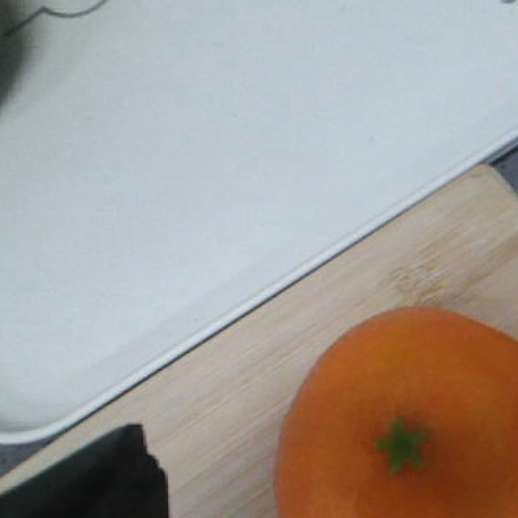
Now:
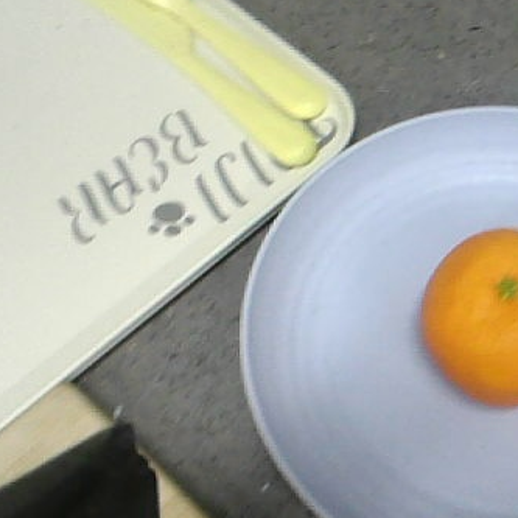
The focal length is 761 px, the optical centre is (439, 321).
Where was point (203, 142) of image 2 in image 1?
out of view
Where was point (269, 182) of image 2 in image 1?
out of view
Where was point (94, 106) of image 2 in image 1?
out of view
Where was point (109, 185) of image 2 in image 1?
out of view
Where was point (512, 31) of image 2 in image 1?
out of view
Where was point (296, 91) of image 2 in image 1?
out of view
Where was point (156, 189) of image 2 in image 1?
out of view
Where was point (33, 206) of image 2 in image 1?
out of view
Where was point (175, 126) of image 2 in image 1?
out of view
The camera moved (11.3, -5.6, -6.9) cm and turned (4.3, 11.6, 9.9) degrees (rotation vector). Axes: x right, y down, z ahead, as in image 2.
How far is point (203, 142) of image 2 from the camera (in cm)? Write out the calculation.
Match in image 1: out of view, so can't triangulate
Depth by eye ≈ 38.5 cm
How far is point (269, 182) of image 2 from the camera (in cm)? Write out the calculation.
Match in image 1: out of view, so can't triangulate
Depth by eye ≈ 36.7 cm
